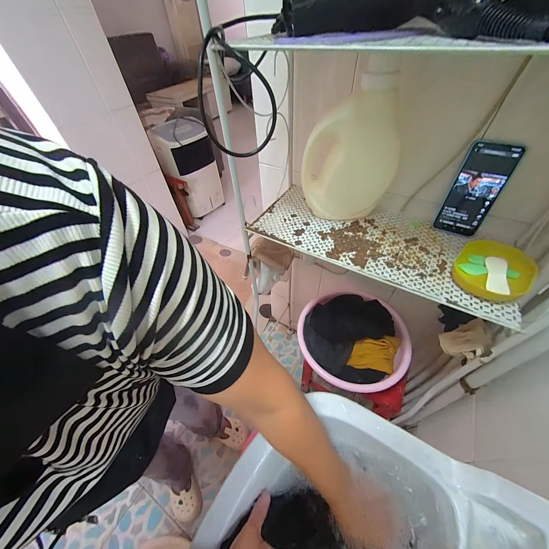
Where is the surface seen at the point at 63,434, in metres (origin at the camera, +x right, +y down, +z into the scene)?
(-0.146, 0.111, 0.161)

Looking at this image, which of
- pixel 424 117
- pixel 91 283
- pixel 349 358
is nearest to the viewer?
pixel 91 283

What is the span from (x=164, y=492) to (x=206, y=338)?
4.040ft

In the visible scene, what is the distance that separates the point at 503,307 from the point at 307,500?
0.450 m

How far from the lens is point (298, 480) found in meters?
0.377

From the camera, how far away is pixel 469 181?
0.471 meters

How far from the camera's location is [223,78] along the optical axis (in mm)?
402

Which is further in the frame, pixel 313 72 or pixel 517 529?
pixel 313 72

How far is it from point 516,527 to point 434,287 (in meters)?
0.331

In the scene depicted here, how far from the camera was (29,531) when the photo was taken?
0.184 metres

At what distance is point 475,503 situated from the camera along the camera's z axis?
1.056 ft

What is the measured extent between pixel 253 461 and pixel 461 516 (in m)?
0.293

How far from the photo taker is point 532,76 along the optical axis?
0.364 metres

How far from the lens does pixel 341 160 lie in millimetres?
483

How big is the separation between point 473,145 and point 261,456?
2.228 feet

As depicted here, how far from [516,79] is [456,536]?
676 millimetres

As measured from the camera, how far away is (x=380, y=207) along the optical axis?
579mm

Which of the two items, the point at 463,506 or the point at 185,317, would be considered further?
the point at 463,506

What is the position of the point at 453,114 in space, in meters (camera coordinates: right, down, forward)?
(0.337, -0.301, 0.437)

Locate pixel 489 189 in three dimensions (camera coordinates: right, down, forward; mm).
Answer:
(429, -169, 463)

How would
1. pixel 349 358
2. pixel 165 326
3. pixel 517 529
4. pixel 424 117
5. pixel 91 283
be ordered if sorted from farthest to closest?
pixel 349 358
pixel 424 117
pixel 517 529
pixel 165 326
pixel 91 283

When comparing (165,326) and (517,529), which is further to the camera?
(517,529)

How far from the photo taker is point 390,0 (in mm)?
342
